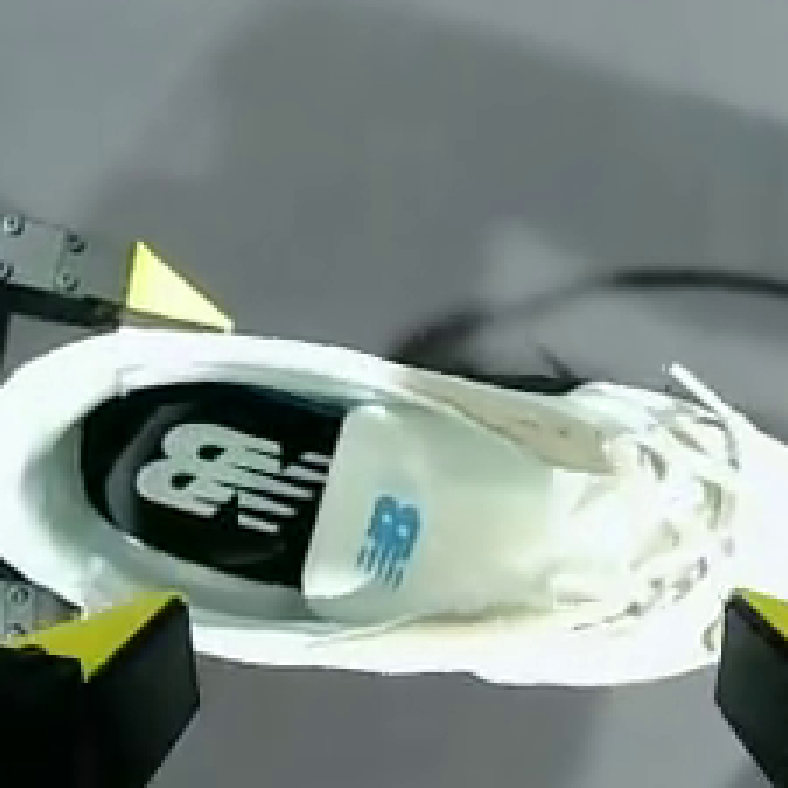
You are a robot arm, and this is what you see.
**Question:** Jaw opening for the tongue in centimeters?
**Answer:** Roughly 6.1 cm.

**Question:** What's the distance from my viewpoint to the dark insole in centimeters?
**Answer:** Roughly 20.7 cm.

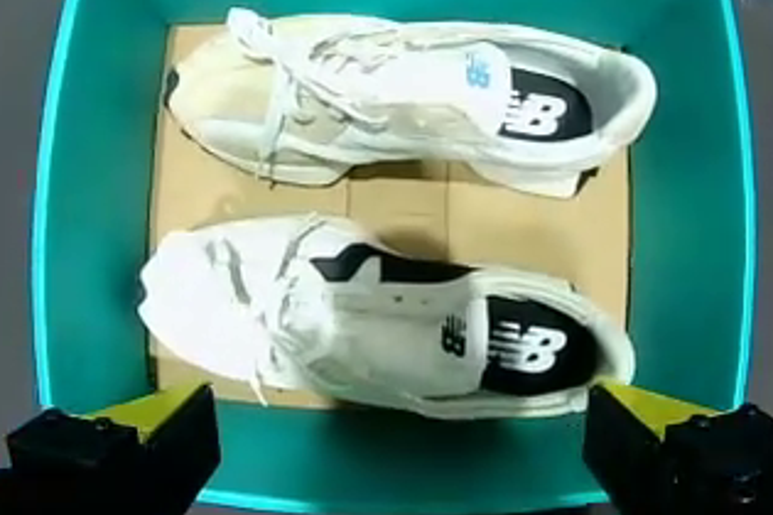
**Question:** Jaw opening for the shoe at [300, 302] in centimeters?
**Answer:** Roughly 8.1 cm.

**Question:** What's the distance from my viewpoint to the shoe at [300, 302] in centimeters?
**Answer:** Roughly 26.4 cm.

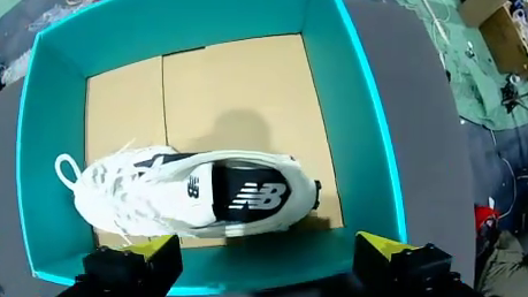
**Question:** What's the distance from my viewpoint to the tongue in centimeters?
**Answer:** Roughly 19.1 cm.

